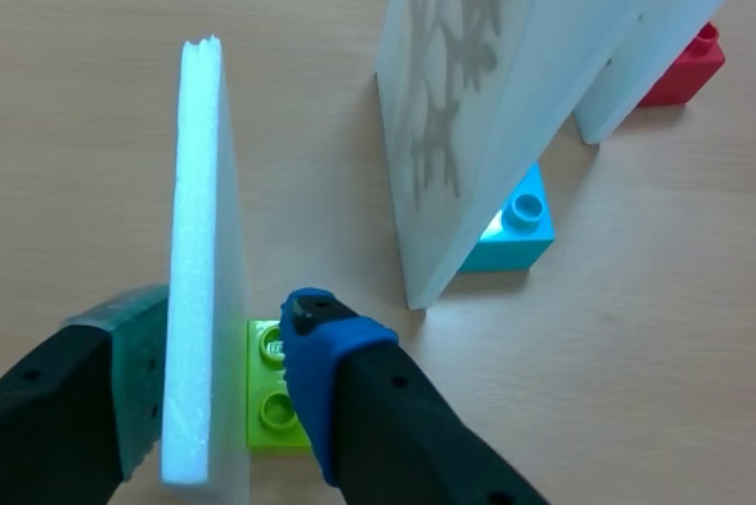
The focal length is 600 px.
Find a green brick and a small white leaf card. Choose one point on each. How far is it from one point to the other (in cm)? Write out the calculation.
Green brick: pixel (275, 393), depth ~ 15.5 cm
Small white leaf card: pixel (200, 269), depth ~ 7.8 cm
Difference in the image plane ~ 3.0 cm
Depth difference = 15.5 - 7.8 = 7.7 cm
Straight-line distance = sqrt(difference in the image plane**2 + depth difference**2) = sqrt(3.0**2 + 7.7**2) = 8.3 cm
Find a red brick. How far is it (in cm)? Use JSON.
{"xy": [687, 68], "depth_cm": 18.0}
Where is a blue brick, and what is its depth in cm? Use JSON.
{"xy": [511, 231], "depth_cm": 16.1}
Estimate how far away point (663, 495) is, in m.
0.154
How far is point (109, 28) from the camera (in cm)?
21.7
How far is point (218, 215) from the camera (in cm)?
8.3
